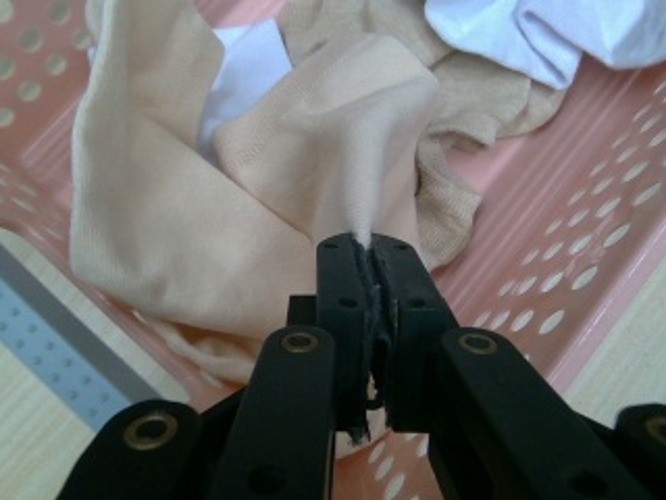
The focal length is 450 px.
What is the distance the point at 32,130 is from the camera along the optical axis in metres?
0.190

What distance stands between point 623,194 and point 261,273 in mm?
119

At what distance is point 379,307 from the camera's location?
9.3 cm

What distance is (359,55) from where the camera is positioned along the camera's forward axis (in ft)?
0.531

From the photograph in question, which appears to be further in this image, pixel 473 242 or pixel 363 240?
pixel 473 242

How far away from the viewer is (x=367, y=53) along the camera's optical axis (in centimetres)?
16.2

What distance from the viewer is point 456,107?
0.187 meters

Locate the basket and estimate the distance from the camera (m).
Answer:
(600, 259), 0.121 m

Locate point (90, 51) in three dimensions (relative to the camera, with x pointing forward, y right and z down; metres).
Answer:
(0.185, -0.101, -0.083)

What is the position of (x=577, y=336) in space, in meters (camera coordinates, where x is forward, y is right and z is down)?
(0.104, 0.056, 0.020)

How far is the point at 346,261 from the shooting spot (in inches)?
4.01

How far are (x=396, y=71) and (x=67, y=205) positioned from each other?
0.146m

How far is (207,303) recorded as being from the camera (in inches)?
6.06

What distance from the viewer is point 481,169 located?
0.196m

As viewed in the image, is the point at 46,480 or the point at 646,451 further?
the point at 46,480

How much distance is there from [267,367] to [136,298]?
8.8 cm

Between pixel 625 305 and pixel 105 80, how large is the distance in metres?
0.158

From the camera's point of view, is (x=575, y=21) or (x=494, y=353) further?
(x=575, y=21)
